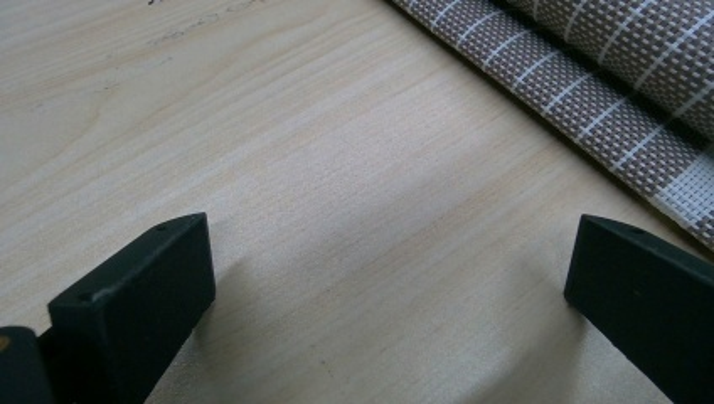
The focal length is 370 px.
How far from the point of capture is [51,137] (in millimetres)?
122

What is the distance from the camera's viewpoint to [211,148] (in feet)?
0.40

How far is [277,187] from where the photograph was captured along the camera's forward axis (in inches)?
4.50

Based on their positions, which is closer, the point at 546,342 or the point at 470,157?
the point at 546,342

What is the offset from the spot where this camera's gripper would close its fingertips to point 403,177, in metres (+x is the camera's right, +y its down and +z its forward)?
(0.005, -0.015, 0.002)

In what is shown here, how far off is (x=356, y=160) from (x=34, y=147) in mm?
107

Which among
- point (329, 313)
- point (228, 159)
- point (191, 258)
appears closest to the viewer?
point (191, 258)

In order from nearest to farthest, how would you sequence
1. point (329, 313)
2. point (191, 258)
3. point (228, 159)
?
point (191, 258) < point (329, 313) < point (228, 159)

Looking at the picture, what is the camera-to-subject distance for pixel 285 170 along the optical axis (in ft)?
0.38

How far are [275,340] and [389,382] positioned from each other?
3.1cm

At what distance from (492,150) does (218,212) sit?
0.294ft

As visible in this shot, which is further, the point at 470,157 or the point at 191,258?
the point at 470,157

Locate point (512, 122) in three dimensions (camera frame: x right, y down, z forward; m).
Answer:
(0.053, -0.028, 0.125)

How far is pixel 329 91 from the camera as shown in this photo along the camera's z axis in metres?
0.13

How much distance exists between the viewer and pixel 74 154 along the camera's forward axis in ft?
0.39

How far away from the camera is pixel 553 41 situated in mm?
129

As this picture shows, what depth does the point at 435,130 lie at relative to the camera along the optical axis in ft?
0.41

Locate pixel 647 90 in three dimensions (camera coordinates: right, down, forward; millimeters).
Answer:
(87, -34, 109)

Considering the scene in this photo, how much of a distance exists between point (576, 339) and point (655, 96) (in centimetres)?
7.6

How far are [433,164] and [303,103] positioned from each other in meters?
0.05

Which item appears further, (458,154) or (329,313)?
(458,154)

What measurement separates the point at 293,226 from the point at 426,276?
4.1 cm

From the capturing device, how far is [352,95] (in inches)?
5.13

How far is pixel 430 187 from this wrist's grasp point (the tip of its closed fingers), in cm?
1.8

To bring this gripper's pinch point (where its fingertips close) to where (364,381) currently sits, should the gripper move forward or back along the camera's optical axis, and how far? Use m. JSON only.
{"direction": "back", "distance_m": 0.023}

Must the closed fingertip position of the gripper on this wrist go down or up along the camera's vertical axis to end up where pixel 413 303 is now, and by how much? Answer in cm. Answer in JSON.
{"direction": "down", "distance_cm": 2.0}

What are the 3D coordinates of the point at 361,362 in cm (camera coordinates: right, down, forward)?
(0.1, 4.1, 9.3)
